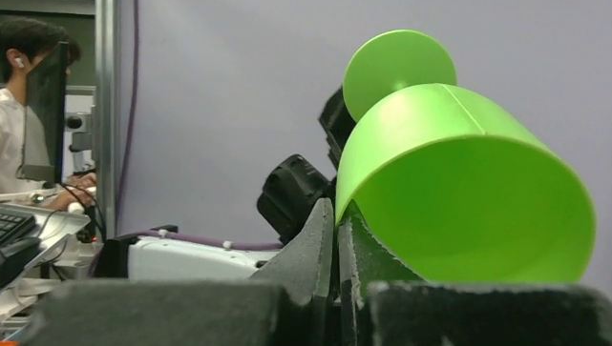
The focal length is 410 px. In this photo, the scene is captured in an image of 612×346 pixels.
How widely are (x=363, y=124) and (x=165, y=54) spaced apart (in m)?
0.72

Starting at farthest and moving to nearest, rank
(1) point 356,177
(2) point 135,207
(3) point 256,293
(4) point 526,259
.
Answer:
(2) point 135,207 > (4) point 526,259 > (1) point 356,177 > (3) point 256,293

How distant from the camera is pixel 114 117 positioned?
0.79 m

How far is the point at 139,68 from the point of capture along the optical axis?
791 millimetres

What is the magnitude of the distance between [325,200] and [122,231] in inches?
30.36

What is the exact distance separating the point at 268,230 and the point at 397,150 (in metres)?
0.71

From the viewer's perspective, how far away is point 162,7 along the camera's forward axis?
778 mm

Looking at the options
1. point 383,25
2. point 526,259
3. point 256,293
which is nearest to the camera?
point 256,293

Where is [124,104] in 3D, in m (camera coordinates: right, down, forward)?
(-0.336, -0.129, 0.796)

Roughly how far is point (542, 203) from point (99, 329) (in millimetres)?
145

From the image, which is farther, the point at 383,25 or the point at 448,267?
the point at 383,25

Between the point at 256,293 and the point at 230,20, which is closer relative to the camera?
the point at 256,293

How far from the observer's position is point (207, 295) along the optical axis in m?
0.04

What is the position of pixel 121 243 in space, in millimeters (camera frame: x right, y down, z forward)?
(-206, 79, 486)

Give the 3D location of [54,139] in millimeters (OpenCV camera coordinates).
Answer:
(-420, -57, 728)

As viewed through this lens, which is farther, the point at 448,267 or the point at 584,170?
the point at 584,170

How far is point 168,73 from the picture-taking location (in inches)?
31.07

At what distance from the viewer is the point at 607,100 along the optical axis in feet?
2.48

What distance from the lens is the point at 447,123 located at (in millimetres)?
117

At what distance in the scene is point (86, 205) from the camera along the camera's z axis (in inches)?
31.49

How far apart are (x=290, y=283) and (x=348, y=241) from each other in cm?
2.8

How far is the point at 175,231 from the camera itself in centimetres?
53.6

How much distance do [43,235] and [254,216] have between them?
0.35 m
